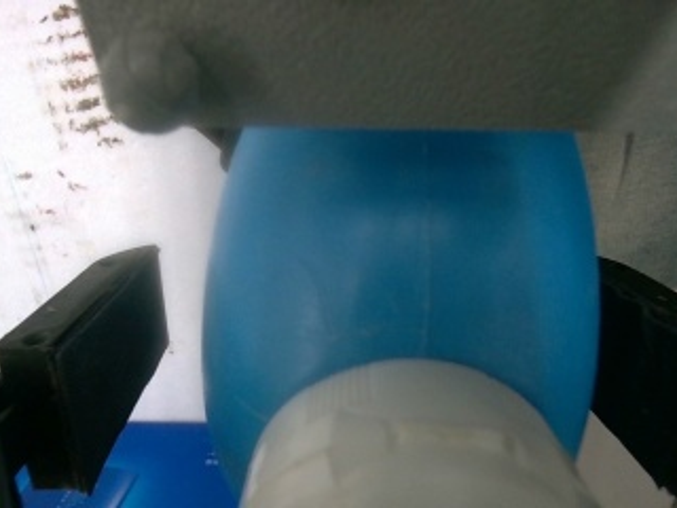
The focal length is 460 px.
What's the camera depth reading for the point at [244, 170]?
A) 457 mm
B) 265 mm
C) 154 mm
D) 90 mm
D) 90 mm
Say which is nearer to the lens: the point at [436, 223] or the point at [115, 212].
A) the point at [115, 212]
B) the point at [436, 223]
B) the point at [436, 223]
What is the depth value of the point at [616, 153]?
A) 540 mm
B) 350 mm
B) 350 mm
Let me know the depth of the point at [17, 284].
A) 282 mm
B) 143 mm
A) 282 mm
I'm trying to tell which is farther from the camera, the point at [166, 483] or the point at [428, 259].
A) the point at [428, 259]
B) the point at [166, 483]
B) the point at [166, 483]
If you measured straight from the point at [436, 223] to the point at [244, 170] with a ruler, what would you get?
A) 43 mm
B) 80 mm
A) 43 mm
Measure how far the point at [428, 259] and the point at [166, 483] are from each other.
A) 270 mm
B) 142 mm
A) 270 mm
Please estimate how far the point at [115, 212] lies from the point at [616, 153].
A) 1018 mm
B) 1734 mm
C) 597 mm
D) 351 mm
D) 351 mm
